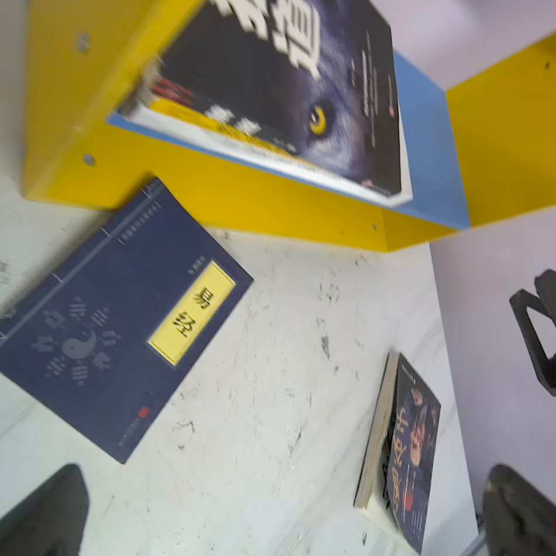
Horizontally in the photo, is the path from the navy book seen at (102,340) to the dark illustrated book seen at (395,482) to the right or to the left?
Right

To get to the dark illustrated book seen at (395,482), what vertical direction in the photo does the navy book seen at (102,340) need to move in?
Down

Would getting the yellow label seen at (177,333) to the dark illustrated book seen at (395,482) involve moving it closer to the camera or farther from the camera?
Farther

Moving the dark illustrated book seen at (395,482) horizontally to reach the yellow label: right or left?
Left

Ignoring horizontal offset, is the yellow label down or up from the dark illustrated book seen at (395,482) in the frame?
Up

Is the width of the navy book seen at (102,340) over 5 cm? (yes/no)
Yes

